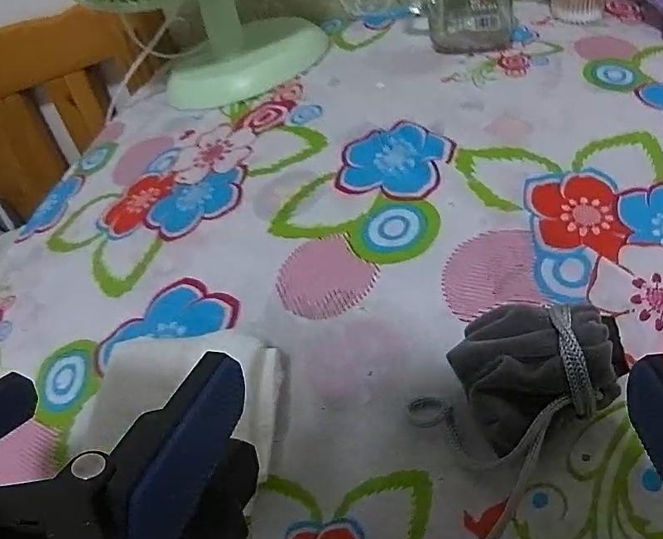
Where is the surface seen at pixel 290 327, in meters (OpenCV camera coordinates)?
(-0.020, 0.027, 0.242)

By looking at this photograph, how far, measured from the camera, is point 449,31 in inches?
15.01

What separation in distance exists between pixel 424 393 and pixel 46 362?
0.221 m

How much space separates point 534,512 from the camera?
15.4 cm

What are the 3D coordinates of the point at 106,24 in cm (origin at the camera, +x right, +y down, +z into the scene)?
(-29.7, -29.0, 54.3)

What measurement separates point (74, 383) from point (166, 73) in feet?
1.333

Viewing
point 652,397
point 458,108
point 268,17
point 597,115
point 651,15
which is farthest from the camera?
point 268,17

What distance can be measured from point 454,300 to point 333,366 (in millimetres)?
62

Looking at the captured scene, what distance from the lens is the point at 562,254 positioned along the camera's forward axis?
0.226m

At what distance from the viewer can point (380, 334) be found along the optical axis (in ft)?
0.742

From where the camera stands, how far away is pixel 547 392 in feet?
0.512

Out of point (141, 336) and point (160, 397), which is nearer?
point (160, 397)

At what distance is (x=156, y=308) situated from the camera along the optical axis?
0.276 meters

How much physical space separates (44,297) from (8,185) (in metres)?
0.680

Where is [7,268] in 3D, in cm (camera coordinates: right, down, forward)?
(-26.4, 0.6, 35.2)

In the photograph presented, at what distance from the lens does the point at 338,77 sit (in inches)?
16.34

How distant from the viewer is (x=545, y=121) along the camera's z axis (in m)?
0.303

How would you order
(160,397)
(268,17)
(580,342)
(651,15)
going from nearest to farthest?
1. (580,342)
2. (160,397)
3. (651,15)
4. (268,17)

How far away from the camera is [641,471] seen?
0.487 feet

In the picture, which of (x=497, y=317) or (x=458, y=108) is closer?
(x=497, y=317)

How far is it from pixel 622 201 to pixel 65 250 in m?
0.370

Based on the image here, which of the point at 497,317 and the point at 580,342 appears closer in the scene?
the point at 580,342

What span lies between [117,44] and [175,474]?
621 mm
